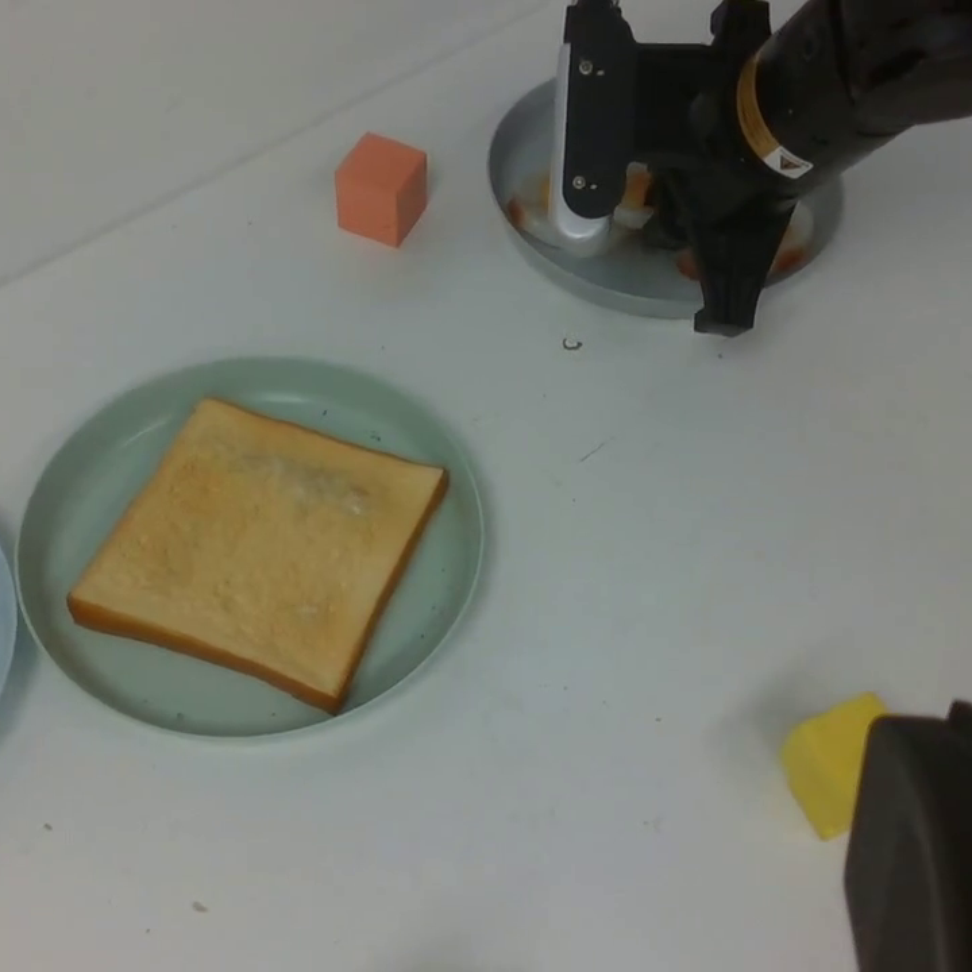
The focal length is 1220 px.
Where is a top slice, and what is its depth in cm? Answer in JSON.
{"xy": [250, 562], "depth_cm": 48.8}
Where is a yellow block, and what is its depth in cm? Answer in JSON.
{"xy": [825, 744], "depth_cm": 44.1}
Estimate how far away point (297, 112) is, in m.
0.667
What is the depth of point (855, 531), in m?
0.537
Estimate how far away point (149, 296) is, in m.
0.600
